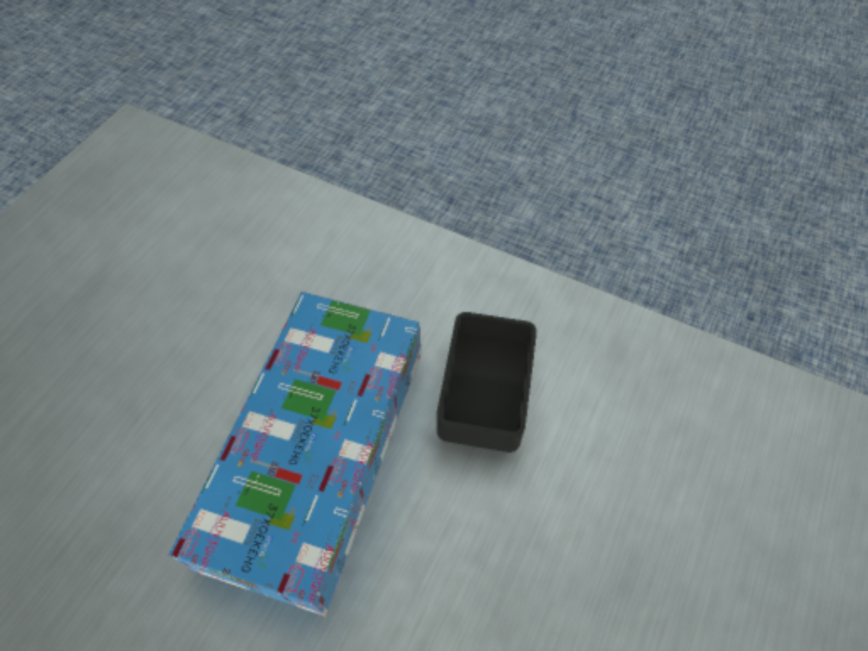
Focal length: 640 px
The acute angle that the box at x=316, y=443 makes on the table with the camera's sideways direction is 73°.
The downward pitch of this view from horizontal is 58°.
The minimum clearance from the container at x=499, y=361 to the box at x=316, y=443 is 0.7 inches.
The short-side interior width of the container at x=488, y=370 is 1.6 inches.
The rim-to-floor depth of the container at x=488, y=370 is 0.8 inches.
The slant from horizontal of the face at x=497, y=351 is 0°.
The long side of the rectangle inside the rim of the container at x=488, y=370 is 2.6 inches.
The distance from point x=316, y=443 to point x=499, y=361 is 4.7 inches.
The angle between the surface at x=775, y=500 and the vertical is 90°.
